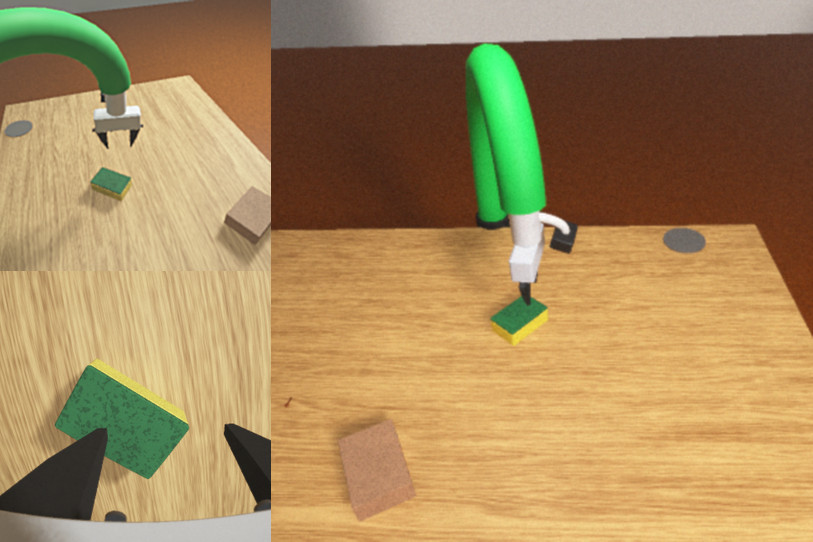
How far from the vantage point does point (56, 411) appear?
0.257 metres

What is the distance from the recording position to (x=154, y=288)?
0.212m

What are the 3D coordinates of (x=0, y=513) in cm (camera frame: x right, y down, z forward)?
(-2.9, 2.3, 4.7)

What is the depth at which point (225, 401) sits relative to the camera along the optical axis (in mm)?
244

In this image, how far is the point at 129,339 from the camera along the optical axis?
0.228 meters

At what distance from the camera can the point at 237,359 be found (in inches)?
9.03

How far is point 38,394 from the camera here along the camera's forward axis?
25.1 centimetres

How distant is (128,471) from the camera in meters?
0.277

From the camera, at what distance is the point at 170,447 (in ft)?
0.730

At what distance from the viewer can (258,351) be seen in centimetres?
22.6
